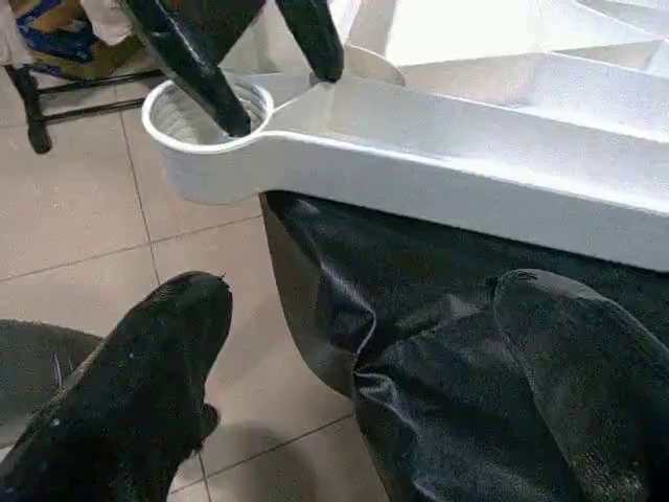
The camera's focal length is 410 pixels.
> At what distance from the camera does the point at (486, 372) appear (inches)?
About 6.8 inches.
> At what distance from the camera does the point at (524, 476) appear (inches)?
About 6.2 inches.
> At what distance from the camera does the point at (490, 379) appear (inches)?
About 6.8 inches.
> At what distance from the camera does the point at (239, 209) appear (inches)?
About 42.1 inches.
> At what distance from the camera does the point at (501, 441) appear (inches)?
About 6.5 inches.
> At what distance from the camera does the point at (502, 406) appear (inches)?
About 6.6 inches.
